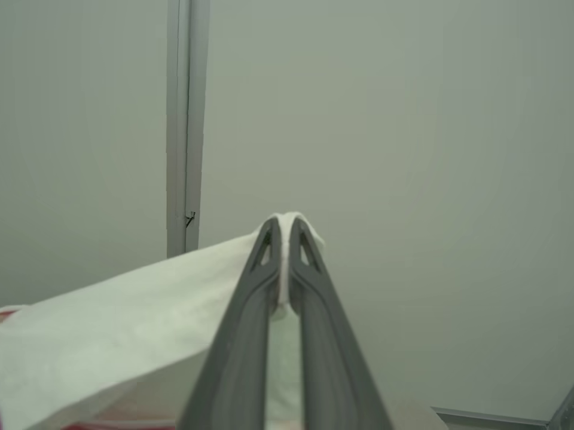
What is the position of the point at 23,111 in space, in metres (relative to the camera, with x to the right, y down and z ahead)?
(-0.497, -0.194, 0.531)

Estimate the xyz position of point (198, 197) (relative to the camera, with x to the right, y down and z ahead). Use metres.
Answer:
(-0.176, -0.035, 0.585)

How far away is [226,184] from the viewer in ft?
1.885

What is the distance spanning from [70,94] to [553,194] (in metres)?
0.946

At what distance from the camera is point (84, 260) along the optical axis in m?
0.634

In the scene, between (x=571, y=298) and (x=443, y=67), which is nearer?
(x=443, y=67)

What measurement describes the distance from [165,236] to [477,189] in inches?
25.14

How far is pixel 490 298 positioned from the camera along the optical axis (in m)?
0.651

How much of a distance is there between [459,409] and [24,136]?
1209 millimetres

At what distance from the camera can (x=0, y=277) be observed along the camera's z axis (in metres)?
0.648

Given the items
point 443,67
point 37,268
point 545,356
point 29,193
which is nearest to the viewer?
point 443,67

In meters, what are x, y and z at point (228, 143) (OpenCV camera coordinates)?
(-0.110, -0.136, 0.548)

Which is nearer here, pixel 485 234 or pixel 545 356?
pixel 485 234

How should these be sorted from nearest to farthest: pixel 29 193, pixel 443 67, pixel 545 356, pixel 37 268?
pixel 443 67 < pixel 29 193 < pixel 37 268 < pixel 545 356

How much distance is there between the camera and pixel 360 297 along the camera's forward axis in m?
0.657

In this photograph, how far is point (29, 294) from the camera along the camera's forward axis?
66.3cm

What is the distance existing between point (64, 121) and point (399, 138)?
626 millimetres

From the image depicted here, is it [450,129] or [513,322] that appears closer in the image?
[450,129]

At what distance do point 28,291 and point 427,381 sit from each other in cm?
99.5

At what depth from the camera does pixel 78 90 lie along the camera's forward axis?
52.0cm

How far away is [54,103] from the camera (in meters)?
0.526

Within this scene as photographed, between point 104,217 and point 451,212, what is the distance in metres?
0.707

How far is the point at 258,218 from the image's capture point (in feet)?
1.956
